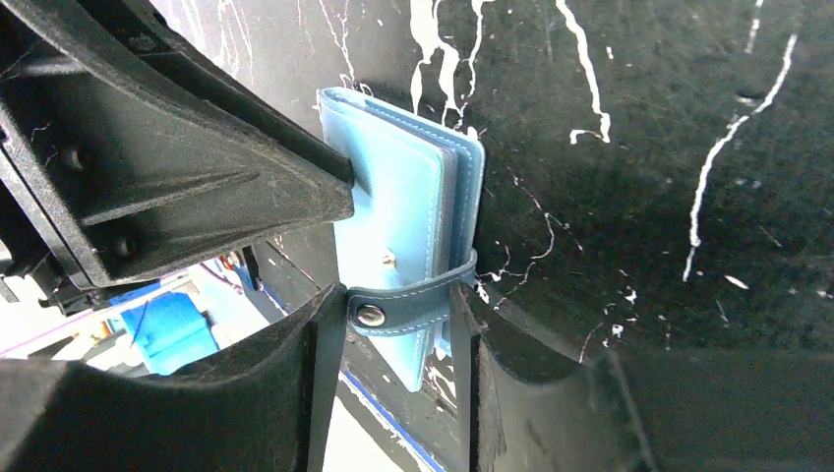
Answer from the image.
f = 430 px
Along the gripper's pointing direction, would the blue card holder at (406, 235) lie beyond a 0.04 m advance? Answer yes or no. no
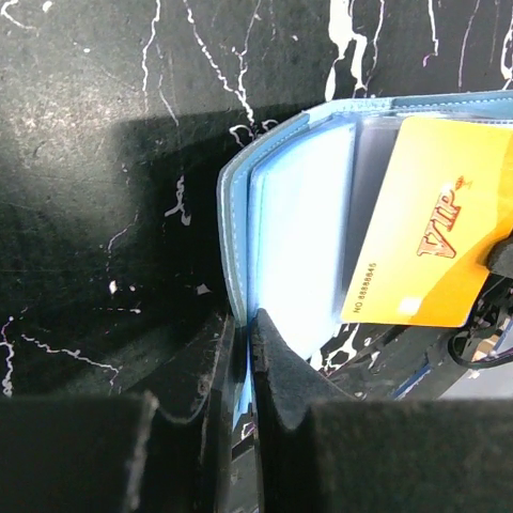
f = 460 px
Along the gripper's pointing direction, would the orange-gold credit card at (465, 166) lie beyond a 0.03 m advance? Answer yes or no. yes
